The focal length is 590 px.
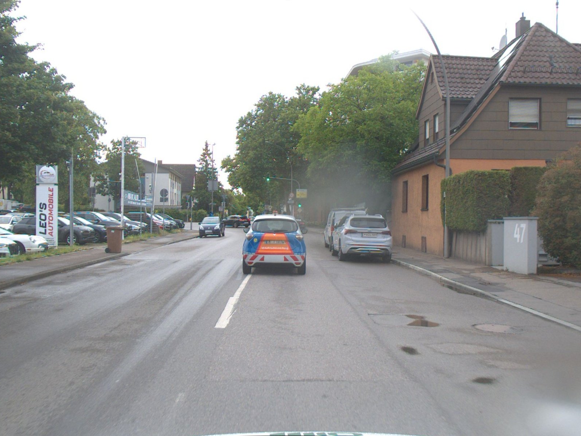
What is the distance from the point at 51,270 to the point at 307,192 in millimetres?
52267

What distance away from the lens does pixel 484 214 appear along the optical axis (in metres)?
18.5

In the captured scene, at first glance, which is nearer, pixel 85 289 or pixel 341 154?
pixel 85 289

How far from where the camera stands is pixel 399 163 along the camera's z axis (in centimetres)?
3110

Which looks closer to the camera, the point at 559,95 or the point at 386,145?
the point at 559,95

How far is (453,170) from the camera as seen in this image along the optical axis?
22.6 meters

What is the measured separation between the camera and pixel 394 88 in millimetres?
32732

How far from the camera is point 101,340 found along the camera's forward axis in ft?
24.7

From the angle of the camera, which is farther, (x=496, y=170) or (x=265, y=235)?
(x=496, y=170)

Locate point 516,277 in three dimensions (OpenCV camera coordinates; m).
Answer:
(5.79, 1.45, 15.05)

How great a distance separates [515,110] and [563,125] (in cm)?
192

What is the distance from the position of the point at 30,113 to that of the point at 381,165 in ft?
68.6

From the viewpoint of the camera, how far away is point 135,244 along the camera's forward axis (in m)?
31.5

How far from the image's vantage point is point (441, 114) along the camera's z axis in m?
25.9

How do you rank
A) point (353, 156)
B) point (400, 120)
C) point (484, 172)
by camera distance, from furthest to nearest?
point (400, 120), point (353, 156), point (484, 172)

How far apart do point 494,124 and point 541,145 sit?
199cm

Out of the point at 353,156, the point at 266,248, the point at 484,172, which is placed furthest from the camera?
the point at 353,156

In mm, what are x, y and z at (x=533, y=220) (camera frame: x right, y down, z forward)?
(6495, 64, 15746)

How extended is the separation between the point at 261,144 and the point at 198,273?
206 feet

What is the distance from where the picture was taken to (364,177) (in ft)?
104

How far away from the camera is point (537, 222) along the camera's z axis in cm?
1572

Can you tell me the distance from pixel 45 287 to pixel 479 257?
13.4 metres

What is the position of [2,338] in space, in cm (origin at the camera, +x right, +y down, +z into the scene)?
(-382, 152, 776)
